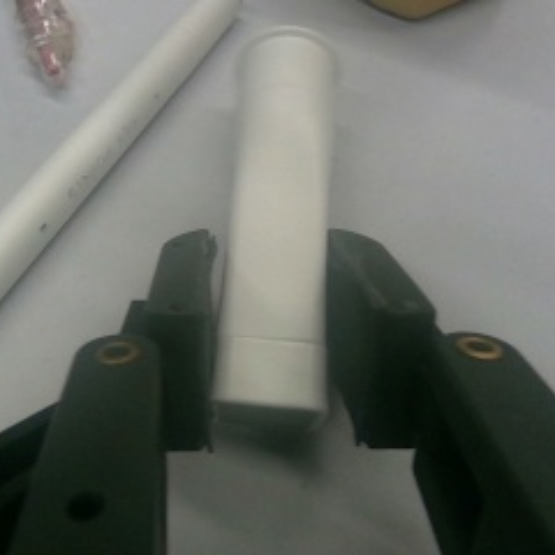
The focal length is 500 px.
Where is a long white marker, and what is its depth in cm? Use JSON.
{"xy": [56, 193], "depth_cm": 11.7}
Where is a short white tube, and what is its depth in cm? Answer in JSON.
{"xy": [280, 149], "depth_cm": 9.9}
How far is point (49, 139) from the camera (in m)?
0.135
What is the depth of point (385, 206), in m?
0.123
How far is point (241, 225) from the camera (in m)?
0.094
